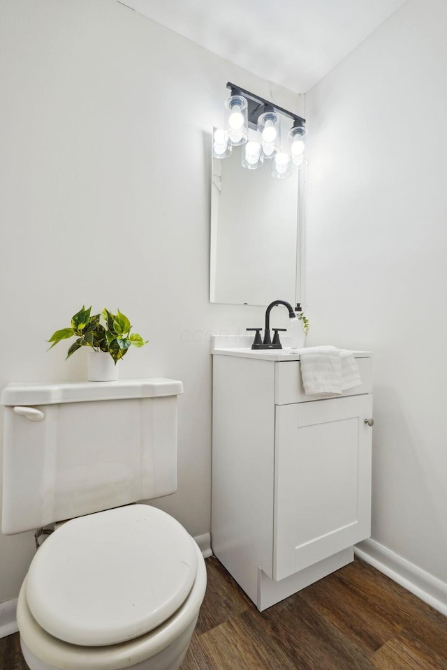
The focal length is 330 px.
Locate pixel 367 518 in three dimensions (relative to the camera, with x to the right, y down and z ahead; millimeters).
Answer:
(563, 716, 1279)

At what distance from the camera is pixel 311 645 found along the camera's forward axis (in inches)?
38.8

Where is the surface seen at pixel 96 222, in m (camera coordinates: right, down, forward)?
(-0.46, -0.41, 1.19)

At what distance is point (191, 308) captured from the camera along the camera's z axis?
4.52 feet

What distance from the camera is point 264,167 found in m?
1.56

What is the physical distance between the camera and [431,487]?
1.17 metres

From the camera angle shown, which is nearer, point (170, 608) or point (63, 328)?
point (170, 608)

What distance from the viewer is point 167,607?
61cm

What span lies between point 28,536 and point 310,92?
7.51 ft

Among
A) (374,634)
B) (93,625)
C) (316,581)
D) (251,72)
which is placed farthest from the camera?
(251,72)

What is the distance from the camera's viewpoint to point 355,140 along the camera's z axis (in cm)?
146

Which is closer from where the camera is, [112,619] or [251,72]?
[112,619]

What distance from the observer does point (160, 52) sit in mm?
1321

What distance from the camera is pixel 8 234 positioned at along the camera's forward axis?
105 cm

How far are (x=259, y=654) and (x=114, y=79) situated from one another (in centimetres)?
198

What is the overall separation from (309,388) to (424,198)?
32.7 inches

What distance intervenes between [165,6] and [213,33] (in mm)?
211

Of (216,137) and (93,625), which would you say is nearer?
(93,625)

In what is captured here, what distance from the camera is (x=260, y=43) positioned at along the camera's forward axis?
142 cm

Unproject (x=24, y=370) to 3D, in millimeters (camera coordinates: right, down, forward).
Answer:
(-649, 115, 1071)

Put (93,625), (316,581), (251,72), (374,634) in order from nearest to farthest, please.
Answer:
1. (93,625)
2. (374,634)
3. (316,581)
4. (251,72)

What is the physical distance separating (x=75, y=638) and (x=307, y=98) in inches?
87.4

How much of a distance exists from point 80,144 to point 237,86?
76cm
